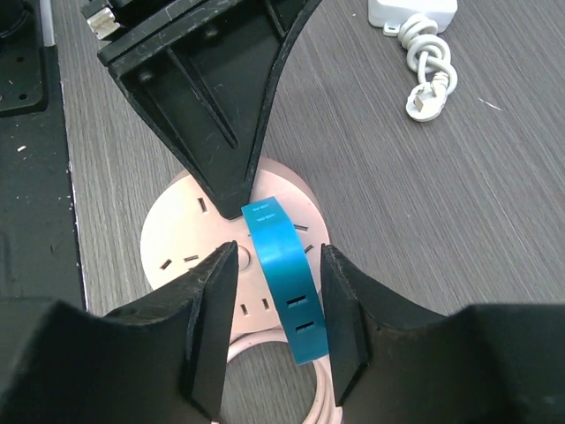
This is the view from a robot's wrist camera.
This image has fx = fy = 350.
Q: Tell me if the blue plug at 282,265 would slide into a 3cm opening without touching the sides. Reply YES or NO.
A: YES
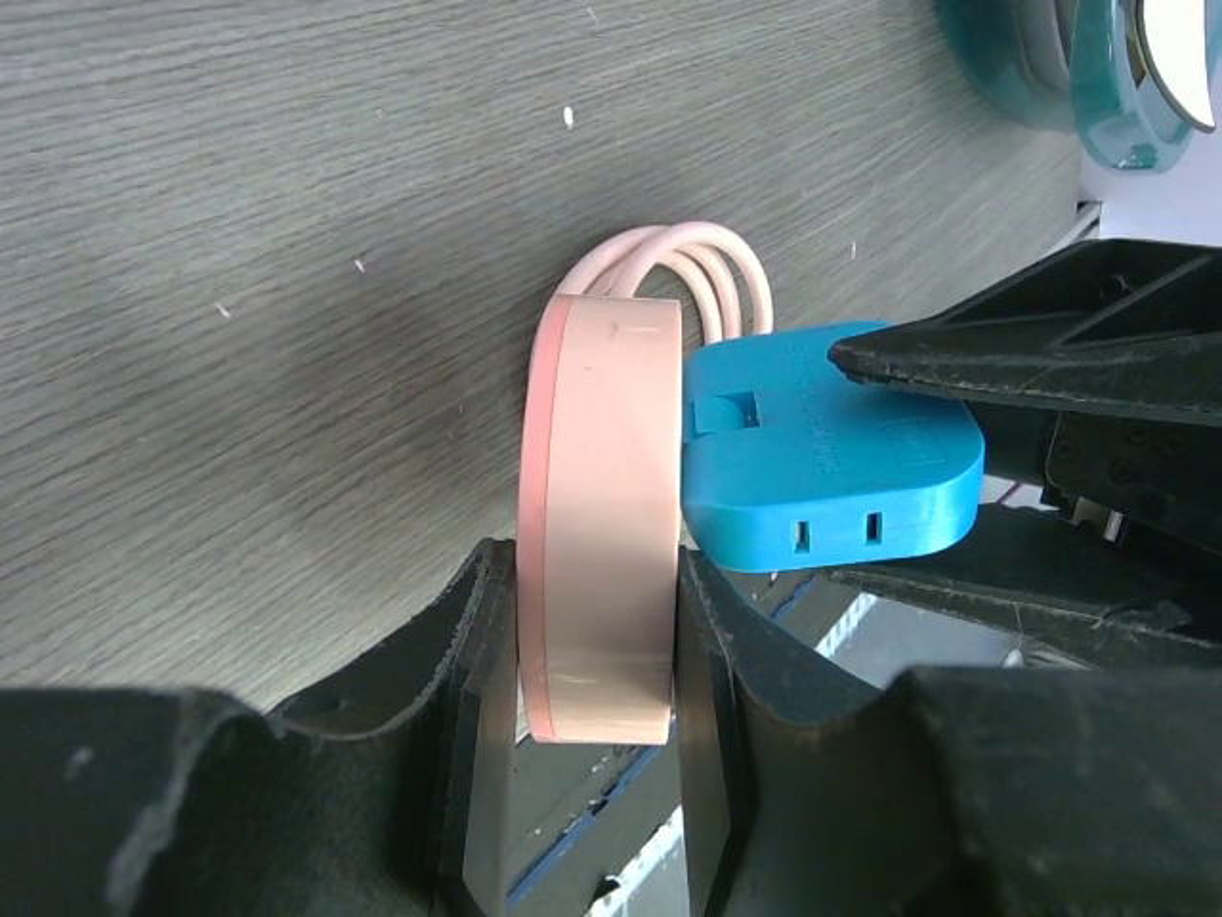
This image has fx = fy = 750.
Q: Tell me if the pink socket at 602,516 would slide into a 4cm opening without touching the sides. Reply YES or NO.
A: YES
